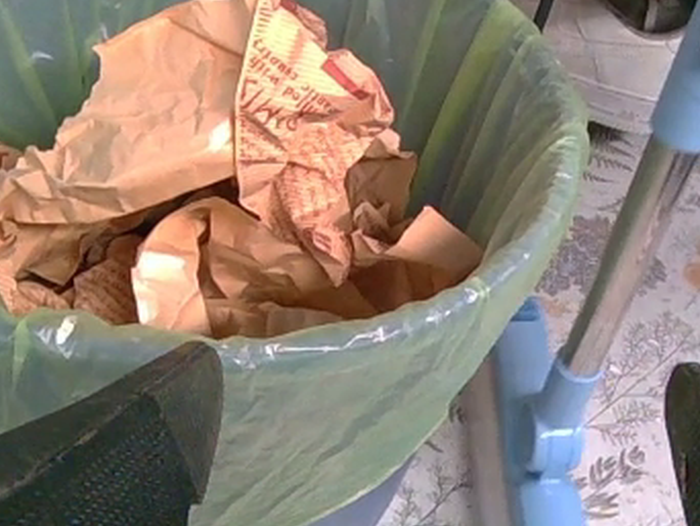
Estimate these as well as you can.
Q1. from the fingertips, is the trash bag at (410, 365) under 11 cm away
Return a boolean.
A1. true

